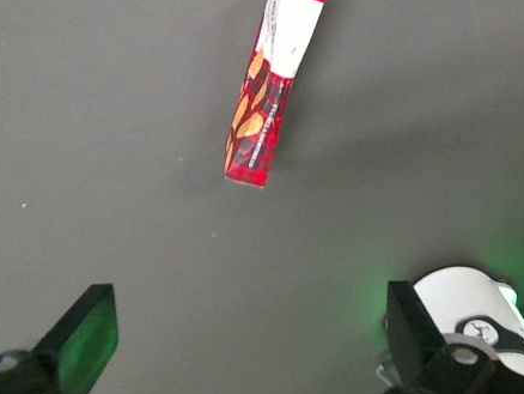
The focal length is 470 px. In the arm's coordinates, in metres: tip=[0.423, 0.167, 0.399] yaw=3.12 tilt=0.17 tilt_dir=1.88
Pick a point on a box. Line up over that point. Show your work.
Box: at (275, 78)
Where the gripper would land: (249, 80)
Error right in the image ≈ 0.025 m
Error up in the image ≈ 0.016 m
Image right, in the arm's axes = (cos(yaw), sin(yaw)) = (cos(3.12), sin(3.12)) = (-1.000, 0.022)
Image up, in the arm's axes = (-sin(yaw), cos(yaw)) = (-0.022, -1.000)
Move = error right * image right + error up * image up = 0.025 * (-1.000, 0.022) + 0.016 * (-0.022, -1.000) = (-0.025, -0.015) m
New position = tip + move = (0.423, 0.167) + (-0.025, -0.015) = (0.398, 0.152) m
Distance to move = sqrt((-0.025)^2 + (-0.015)^2) = 0.029 m
Lined up to begin with (within 0.02 m)? 0.029 >= 0.02, so no
